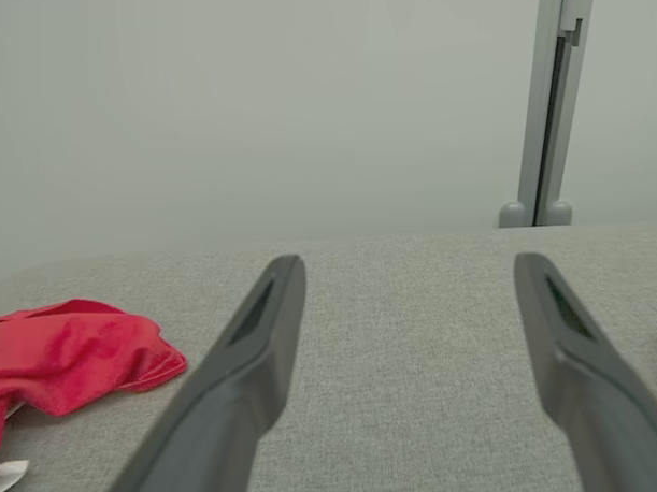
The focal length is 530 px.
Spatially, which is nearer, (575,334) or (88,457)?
(575,334)

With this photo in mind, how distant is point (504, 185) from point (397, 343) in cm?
51.6

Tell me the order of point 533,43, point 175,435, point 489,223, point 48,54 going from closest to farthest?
point 175,435, point 533,43, point 48,54, point 489,223

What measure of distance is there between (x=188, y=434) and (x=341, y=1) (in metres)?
0.668

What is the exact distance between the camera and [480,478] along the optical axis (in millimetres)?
234

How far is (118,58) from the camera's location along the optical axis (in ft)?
2.320

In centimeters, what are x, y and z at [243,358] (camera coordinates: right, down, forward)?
(-1.2, 1.6, 8.0)

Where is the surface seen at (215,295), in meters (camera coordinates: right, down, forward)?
(-0.079, 0.036, 0.399)

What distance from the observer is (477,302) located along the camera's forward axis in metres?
0.353

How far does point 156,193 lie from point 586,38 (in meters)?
0.634

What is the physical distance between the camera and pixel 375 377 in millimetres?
299

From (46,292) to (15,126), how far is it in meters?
0.423

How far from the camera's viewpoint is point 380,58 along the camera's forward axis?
0.683 metres

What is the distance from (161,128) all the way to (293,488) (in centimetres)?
60.6

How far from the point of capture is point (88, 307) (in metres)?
0.372

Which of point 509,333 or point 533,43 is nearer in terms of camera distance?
point 509,333

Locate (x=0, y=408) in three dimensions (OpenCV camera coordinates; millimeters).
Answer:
(-155, 78, 280)

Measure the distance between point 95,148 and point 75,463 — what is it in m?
0.580

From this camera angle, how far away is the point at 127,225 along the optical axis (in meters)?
0.830

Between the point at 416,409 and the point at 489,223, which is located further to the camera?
the point at 489,223

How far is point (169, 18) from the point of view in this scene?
0.678 meters

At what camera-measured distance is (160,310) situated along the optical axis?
1.278 feet

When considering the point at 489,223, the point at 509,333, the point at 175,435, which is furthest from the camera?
the point at 489,223
